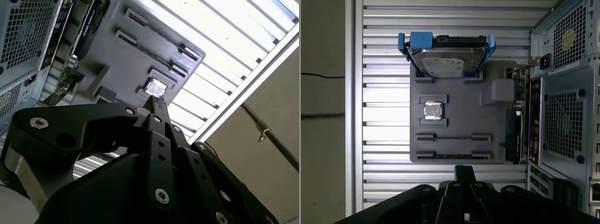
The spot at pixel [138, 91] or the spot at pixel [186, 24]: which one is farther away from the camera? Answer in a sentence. Between the spot at pixel [138, 91] and the spot at pixel [186, 24], the more distant from the lens is the spot at pixel [138, 91].
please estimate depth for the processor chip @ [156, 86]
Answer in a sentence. The camera sees the processor chip @ [156, 86] at a depth of 0.358 metres.
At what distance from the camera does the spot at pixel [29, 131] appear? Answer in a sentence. In camera coordinates, the spot at pixel [29, 131] has a depth of 0.065 metres.
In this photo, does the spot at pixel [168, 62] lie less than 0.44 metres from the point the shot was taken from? Yes
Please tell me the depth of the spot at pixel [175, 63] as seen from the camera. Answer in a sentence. The spot at pixel [175, 63] lies at roughly 0.343 metres from the camera.
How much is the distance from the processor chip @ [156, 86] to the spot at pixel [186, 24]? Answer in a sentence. The real-world distance between the processor chip @ [156, 86] and the spot at pixel [186, 24] is approximately 0.121 metres.
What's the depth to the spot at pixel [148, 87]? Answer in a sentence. The camera sees the spot at pixel [148, 87] at a depth of 0.360 metres.
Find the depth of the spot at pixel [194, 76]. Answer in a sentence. The depth of the spot at pixel [194, 76] is 0.366 metres.
